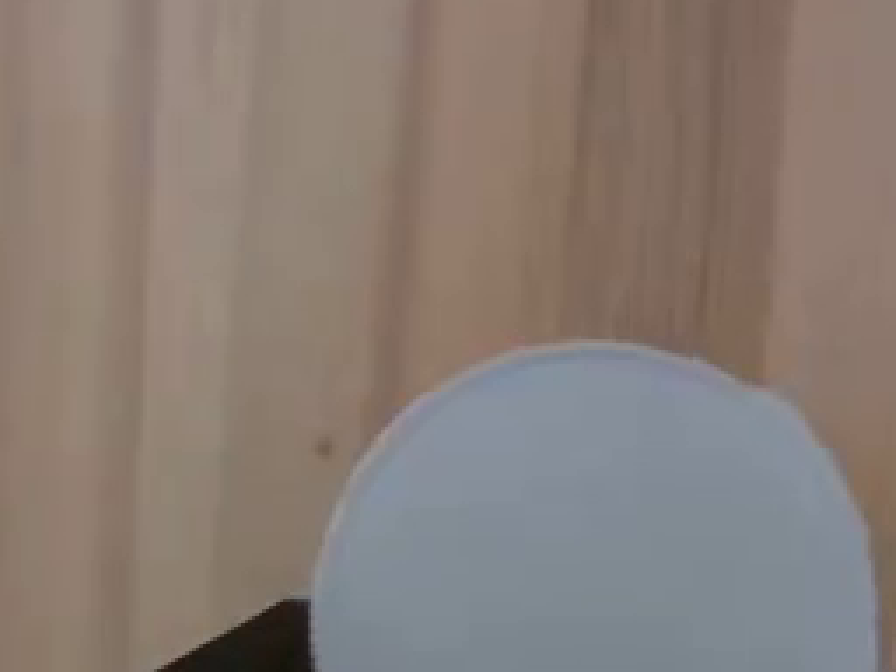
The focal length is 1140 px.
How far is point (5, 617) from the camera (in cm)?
15.4
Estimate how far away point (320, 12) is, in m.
0.153
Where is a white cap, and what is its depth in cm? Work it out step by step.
Position in the image: (600, 572)
Opposite edges: (313, 624), (876, 624)
Span in pixels = 876 - 313 = 563 px
Actual span ~ 4.2 cm
Depth = focal length * actual span / span in pixels = 1140 * 4.2 / 563 = 8.5 cm
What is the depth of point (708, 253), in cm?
15.0
